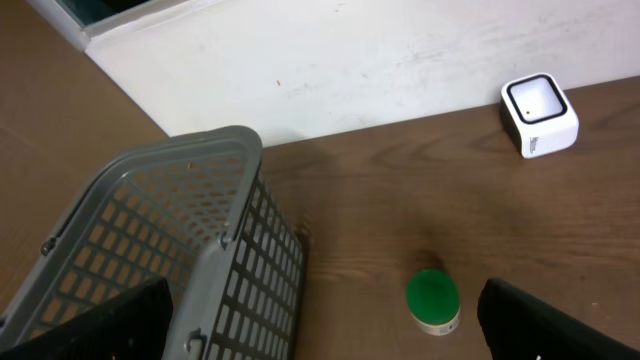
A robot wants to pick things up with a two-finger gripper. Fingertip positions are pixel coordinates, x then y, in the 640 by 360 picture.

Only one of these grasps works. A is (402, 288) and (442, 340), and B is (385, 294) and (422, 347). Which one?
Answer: A

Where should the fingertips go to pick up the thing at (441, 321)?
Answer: [[402, 307], [466, 297]]

